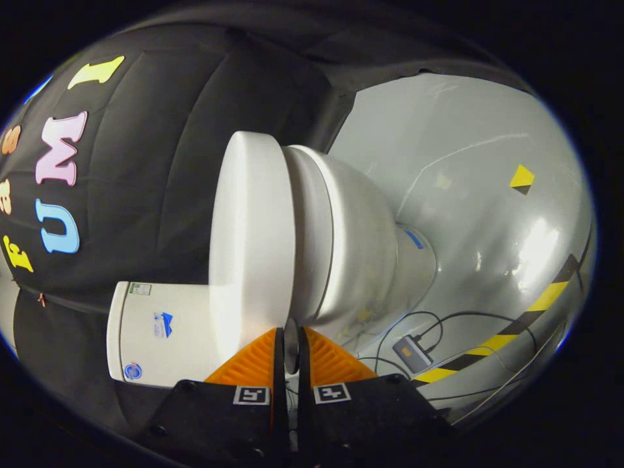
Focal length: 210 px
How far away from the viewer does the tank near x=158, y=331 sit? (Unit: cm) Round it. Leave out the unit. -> 32
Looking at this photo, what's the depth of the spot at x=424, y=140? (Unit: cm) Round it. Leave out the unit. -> 48
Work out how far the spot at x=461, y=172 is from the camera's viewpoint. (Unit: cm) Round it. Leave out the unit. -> 39
